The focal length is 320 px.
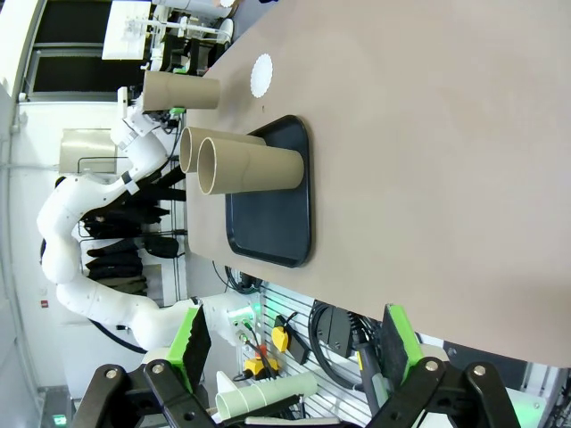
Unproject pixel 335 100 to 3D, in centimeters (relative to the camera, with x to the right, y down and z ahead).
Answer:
(7.3, -18.3, 45.6)

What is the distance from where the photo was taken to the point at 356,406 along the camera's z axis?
64.7 centimetres

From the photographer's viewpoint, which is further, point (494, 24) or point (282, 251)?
point (282, 251)

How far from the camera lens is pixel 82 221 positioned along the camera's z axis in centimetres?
340.9

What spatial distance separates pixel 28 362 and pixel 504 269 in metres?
5.054

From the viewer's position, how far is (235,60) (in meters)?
0.754

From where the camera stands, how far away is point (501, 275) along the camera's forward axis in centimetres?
26.3

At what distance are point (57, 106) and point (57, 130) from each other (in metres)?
0.323

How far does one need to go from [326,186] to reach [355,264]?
0.415 feet

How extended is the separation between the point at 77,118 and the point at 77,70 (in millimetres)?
692

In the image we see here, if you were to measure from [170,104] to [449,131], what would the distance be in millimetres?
538

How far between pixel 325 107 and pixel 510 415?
0.474m

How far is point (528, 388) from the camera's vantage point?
31.6 centimetres

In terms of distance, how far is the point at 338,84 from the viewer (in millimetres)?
447

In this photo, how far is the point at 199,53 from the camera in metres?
2.805

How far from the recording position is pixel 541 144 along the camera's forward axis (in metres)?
0.221

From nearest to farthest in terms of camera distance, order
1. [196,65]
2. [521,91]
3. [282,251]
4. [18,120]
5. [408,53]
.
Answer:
[521,91], [408,53], [282,251], [196,65], [18,120]

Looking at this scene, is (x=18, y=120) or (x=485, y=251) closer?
(x=485, y=251)

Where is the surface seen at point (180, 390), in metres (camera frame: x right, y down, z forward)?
(-0.033, 0.052, 0.087)

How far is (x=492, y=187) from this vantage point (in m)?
0.270

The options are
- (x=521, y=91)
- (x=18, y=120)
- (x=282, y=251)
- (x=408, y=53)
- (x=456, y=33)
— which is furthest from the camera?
(x=18, y=120)

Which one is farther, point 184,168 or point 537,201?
point 184,168

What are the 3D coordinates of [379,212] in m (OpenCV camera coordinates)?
(0.119, -0.012, 0.398)
